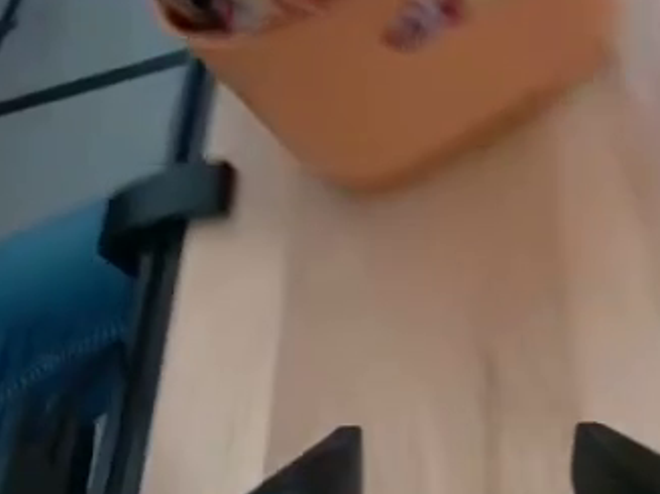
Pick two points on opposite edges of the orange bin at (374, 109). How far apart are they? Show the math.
Actual size ~ 12.1 cm
Opposite edges: (245, 102), (611, 42)
Size in pixels = sqrt((611 - 245)**2 + (102 - 42)**2) = 371 px
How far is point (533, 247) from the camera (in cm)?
19.8
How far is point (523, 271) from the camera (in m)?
0.196
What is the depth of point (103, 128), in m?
1.764
